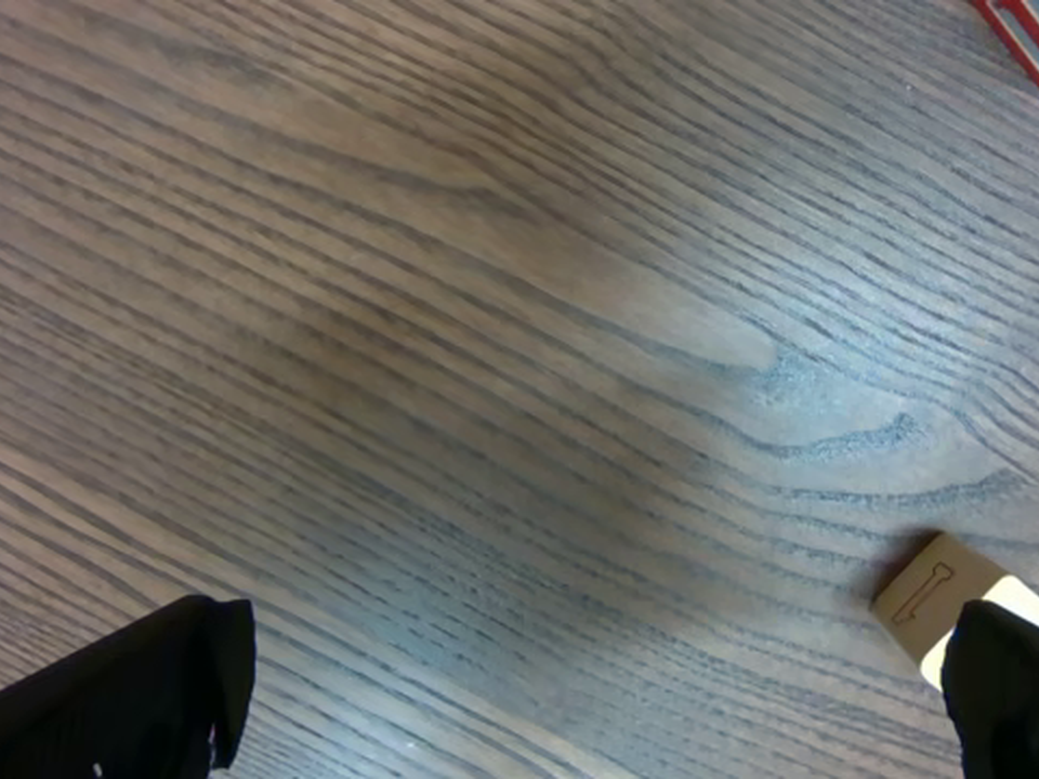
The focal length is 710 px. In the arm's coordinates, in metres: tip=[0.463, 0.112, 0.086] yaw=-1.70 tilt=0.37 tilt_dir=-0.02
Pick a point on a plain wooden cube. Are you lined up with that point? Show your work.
Plain wooden cube: at (951, 576)
Going straight down, the gripper lands at: (581, 494)
Offset right in the image ~ 0.088 m
Offset up in the image ~ -0.015 m
Image right, in the arm's axes = (cos(yaw), sin(yaw)) = (cos(-1.70), sin(-1.70)) = (-0.129, -0.992)
Image up, in the arm's axes = (-sin(yaw), cos(yaw)) = (0.992, -0.129)
Move = offset right * image right + offset up * image up = 0.088 * (-0.129, -0.992) + (-0.015) * (0.992, -0.129) = (-0.026, -0.085) m
Target = tip + move = (0.463, 0.112) + (-0.026, -0.085) = (0.437, 0.027) m
Length of the move = sqrt((-0.026)**2 + (-0.085)**2) = 0.089 m
Lined up (within 0.02 m)? 0.089 >= 0.02, so no
